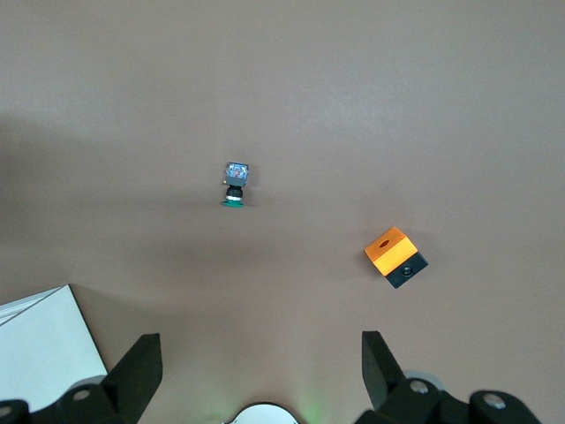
Which sits further from the lens, the spot at x=115, y=406 or the spot at x=521, y=164?
the spot at x=521, y=164
Say how far the spot at x=76, y=276 is from the spot at x=115, y=406.
67.3 cm
What distance is the green-capped button located at x=236, y=185 from the camera at?
61.0 cm
Depth reading at the spot at x=409, y=297?
67.3 cm
Tell me how far into the scene the spot at x=76, y=276 sits, measured from the camera.
67.8 cm
Next, the distance between the spot at x=409, y=297 and the green-capped button located at x=236, y=185.
40.2 cm
